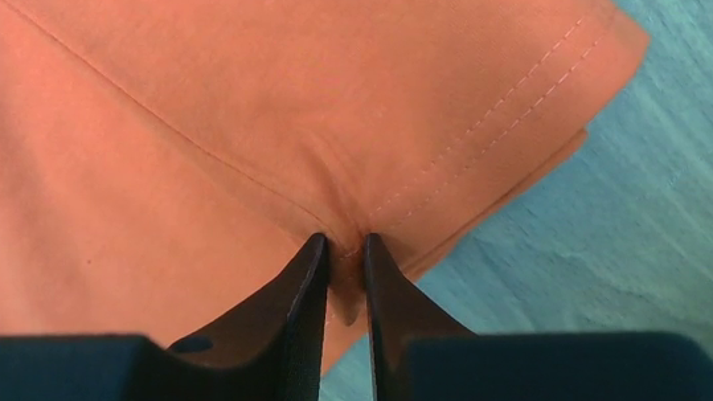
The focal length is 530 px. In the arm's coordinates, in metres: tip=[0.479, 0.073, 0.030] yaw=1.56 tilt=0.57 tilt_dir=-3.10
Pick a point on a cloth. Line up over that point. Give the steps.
Cloth: at (209, 61)
Spot straight below the gripper: (346, 241)
Offset right in the image ≈ -0.036 m
Offset up in the image ≈ 0.052 m
Image right, in the arm's axes = (cos(yaw), sin(yaw)) = (cos(1.56), sin(1.56)) = (0.011, 1.000)
Image up, in the arm's axes = (-sin(yaw), cos(yaw)) = (-1.000, 0.011)
Move = offset right * image right + offset up * image up = -0.036 * (0.011, 1.000) + 0.052 * (-1.000, 0.011) = (-0.052, -0.035) m
Goal = tip + move = (0.479, 0.073) + (-0.052, -0.035) = (0.427, 0.038) m
Length of the move = sqrt((-0.052)^2 + (-0.035)^2) = 0.063 m
Lined up before moving (within 0.02 m)? 0.063 >= 0.02, so no
